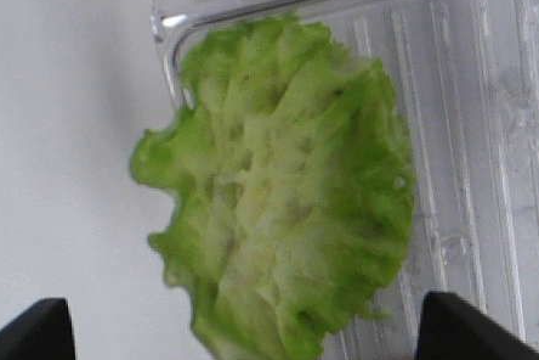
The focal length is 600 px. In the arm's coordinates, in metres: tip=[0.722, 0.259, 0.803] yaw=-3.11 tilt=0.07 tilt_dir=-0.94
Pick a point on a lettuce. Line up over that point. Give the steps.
Lettuce: pixel (285, 169)
Going straight down, the gripper lands at: (243, 338)
Gap right in the picture: about 0.010 m
Gap up in the picture: about 0.021 m
Picture right, in the arm's axes = (cos(yaw), sin(yaw)) = (cos(-3.11), sin(-3.11)) = (-1.000, -0.032)
Picture up, in the arm's axes = (-sin(yaw), cos(yaw)) = (0.032, -1.000)
Move = gap right * picture right + gap up * picture up = 0.010 * (-1.000, -0.032) + 0.021 * (0.032, -1.000) = (-0.009, -0.021) m
New position = tip + move = (0.722, 0.259) + (-0.009, -0.021) = (0.713, 0.238) m
Distance to move = sqrt((-0.009)^2 + (-0.021)^2) = 0.023 m
Lined up to begin with (within 0.02 m)? 0.023 >= 0.02, so no
